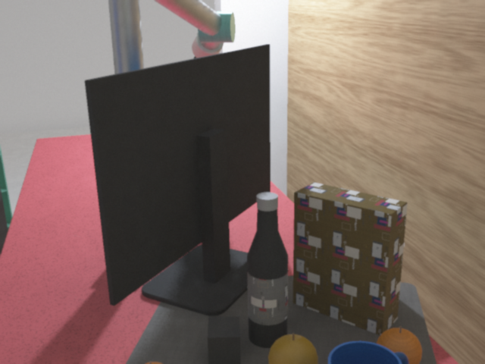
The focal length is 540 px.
> Depth of the box located at (348,255) from the viewer in cm? Round it.
83 centimeters
> Of the point at (429,345) and the point at (231,140), which sits deeper in the scene?
the point at (231,140)
> depth from camera for the point at (108,315)
(Unit: cm) Round it.
90 centimeters
> Give me the range from the camera to the monitor located at (180,174). (Unit: cm) Round it.
87 centimeters
